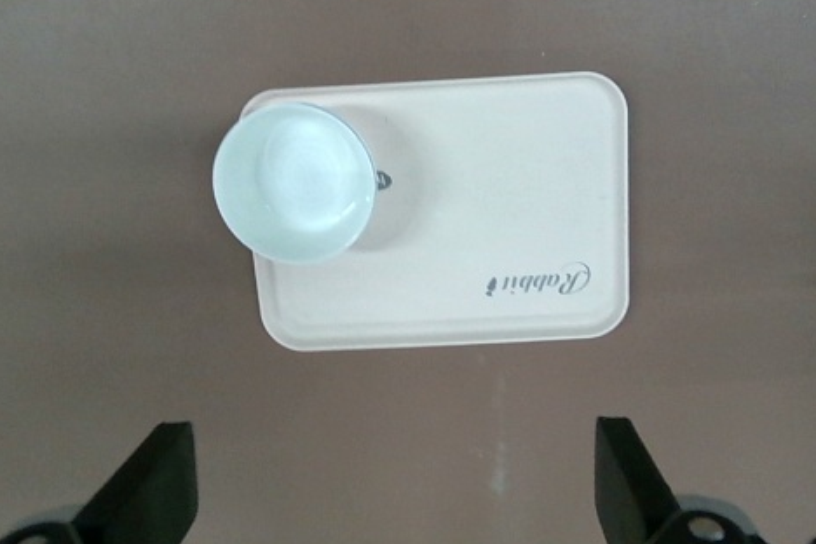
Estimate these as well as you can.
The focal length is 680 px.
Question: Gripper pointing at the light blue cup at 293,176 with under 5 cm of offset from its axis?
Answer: No

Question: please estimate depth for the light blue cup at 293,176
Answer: 53.4 cm

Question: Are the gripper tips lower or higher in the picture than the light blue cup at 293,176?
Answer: Lower

